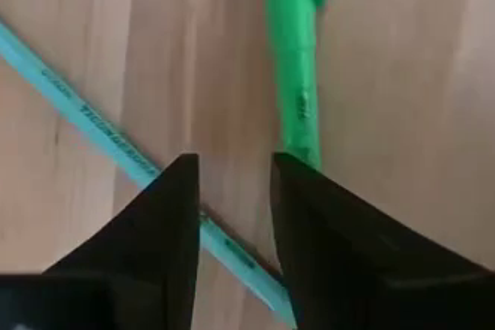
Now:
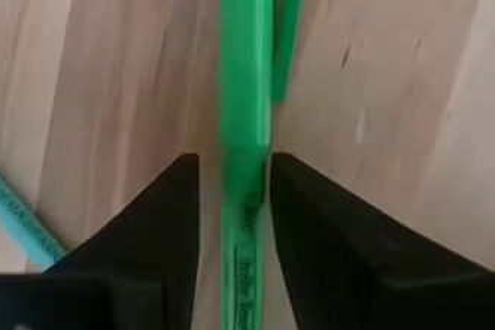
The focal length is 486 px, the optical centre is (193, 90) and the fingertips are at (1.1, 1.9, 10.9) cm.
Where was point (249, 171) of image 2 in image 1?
[300, 68]
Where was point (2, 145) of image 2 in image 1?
[88, 76]
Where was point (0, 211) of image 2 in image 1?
[92, 129]
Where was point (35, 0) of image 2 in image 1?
out of view
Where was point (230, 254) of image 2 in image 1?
[289, 146]
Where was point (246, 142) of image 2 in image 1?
[295, 44]
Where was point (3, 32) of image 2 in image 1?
out of view
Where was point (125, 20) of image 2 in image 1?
out of view
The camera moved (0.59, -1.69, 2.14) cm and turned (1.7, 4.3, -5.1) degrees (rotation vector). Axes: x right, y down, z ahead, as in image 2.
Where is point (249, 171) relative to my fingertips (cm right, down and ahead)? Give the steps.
Match in image 1: (300, 68)
Lens distortion: small
Without the rotation = (300, 68) rotated by (-1.7, -4.3, 5.1) degrees = (263, 90)
Parallax in y = 90 - 171 = -81 px
Pixels from centre = 90 - 90 = 0 px
Depth = (focal length · move down - pixels from centre · move ahead) / parallax = (486 · (-1.69) - 0 · 2.14) / (-81) = (-821.34 - 0) / (-81) = -821.34 / (-81) = 10.1 cm
Right of the camera = (x - centre x) · depth / focal length = (249 - 193) · 10.1 / 486 = 1.2 cm
Down from the camera = (y - centre y) · depth / focal length = (171 - 90) · 10.1 / 486 = 1.7 cm
Offset = (right, down, depth) - fingertips = (1.2, 1.7, 10.1) - (1.1, 1.9, 10.9) = (0.1, -0.2, -0.8) cm
Between the fingers? yes
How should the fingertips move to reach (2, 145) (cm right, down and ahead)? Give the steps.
Match in image 1: (88, 76)
Lens distortion: small
Without the rotation = (88, 76) rotated by (-1.7, -4.3, 5.1) degrees = (50, 79)
Parallax in y = 79 - 145 = -66 px
Pixels from centre = 79 - 90 = -11 px
Depth = (focal length · move down - pixels from centre · move ahead) / parallax = (486 · (-1.69) - (-11) · 2.14) / (-66) = (-821.34 - (-23.54)) / (-66) = -797.8 / (-66) = 12.1 cm
Right of the camera = (x - centre x) · depth / focal length = (2 - 193) · 12.1 / 486 = -4.8 cm
Down from the camera = (y - centre y) · depth / focal length = (145 - 90) · 12.1 / 486 = 1.4 cm
Offset = (right, down, depth) - fingertips = (-4.8, 1.4, 12.1) - (1.1, 1.9, 10.9) = (-5.9, -0.5, 1.2) cm
Between the fingers? no
